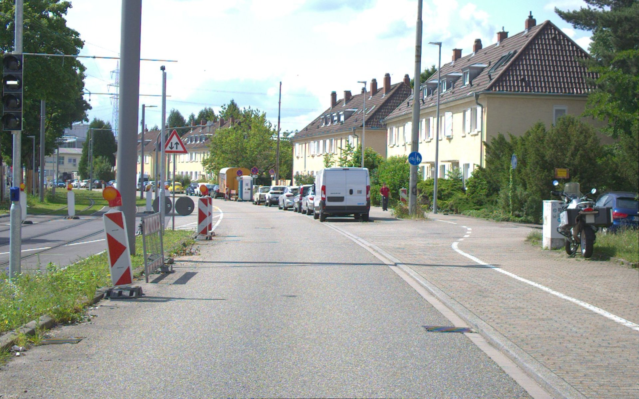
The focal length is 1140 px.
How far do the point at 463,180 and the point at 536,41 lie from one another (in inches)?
326

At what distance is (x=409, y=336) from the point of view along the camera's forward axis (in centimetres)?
1140

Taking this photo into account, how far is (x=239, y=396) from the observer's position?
8178 mm

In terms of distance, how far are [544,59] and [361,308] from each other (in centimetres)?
4681

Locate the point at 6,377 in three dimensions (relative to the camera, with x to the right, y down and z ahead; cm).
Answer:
(-253, 147, 929)

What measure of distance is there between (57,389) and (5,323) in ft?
10.1

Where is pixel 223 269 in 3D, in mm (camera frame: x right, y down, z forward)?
(-1741, 1356, 21099)

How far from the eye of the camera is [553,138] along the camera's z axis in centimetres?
4831

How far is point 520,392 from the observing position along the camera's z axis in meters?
8.46

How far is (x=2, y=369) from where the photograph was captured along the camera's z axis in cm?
944

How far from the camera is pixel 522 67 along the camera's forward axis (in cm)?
5830

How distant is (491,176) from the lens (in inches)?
2126

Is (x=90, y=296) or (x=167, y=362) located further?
(x=90, y=296)

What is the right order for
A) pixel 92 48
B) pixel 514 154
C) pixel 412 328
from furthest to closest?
pixel 92 48
pixel 514 154
pixel 412 328

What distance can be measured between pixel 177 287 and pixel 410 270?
15.5 ft

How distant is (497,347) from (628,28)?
48766 millimetres

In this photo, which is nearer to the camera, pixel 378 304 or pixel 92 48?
pixel 378 304

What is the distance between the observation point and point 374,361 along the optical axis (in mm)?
9859

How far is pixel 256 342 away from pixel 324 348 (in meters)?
0.72

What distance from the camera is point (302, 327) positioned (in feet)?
39.8

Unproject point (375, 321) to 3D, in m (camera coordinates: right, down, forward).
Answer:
(0.65, 1.39, 12.75)

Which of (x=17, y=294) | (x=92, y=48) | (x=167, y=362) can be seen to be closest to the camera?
(x=167, y=362)

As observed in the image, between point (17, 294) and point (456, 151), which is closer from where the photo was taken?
point (17, 294)
